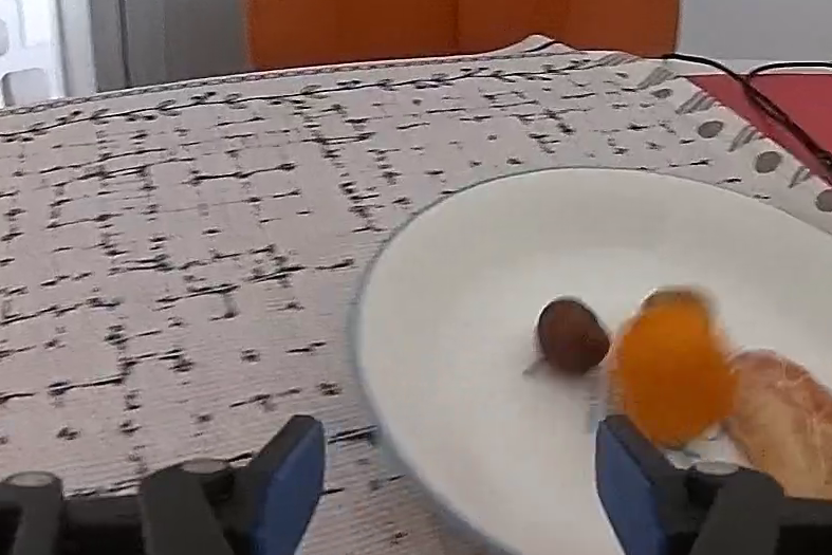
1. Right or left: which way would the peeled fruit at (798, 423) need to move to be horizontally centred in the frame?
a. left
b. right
a
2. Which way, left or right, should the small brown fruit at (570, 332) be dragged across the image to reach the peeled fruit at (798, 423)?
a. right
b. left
a
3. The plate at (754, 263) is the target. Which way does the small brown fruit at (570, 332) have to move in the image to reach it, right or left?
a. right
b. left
a
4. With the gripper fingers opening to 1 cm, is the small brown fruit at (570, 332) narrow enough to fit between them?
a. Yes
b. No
b
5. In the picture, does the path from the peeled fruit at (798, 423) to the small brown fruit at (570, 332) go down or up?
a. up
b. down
a
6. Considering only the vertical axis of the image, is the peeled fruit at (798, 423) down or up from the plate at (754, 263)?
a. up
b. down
b
